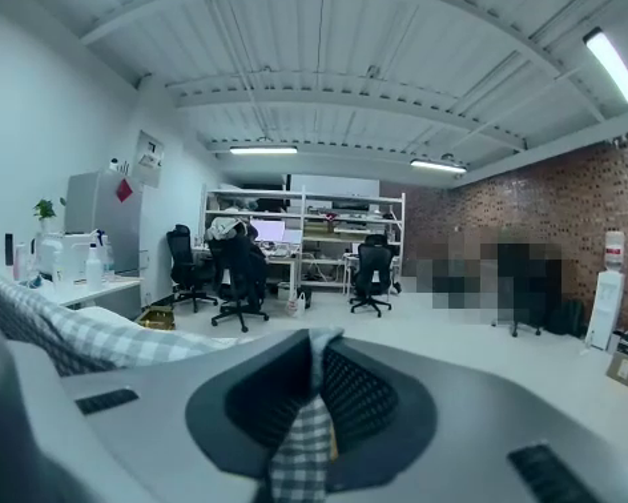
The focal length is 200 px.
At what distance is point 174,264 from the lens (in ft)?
7.743

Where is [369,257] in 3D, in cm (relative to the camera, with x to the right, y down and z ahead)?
(74.5, 8.5, 264.0)

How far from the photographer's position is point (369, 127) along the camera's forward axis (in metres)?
2.806

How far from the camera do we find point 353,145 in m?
3.535

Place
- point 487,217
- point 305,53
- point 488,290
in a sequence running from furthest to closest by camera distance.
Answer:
point 487,217 > point 488,290 > point 305,53

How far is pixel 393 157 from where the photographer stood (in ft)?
11.924

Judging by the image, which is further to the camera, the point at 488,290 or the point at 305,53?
the point at 488,290

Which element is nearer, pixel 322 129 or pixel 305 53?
pixel 305 53

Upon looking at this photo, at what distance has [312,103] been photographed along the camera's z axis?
2.067 meters

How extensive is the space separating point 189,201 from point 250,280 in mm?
2204

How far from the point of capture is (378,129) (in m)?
2.850

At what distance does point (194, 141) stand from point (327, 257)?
10.796ft

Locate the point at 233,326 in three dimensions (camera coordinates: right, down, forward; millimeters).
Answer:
(-907, 858, 2120)

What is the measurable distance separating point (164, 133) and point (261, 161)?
2.233 meters

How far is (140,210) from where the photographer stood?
1.501 m

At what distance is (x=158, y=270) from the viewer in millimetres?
2247

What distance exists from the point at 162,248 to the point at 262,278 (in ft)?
4.973

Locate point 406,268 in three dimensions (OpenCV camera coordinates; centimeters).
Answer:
(239.0, 45.2, 489.4)

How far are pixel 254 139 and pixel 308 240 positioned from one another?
7.342 ft

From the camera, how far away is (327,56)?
4.822 ft

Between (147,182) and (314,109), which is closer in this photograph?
(147,182)

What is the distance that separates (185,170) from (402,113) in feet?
11.190

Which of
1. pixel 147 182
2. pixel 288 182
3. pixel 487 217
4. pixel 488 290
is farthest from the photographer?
pixel 288 182
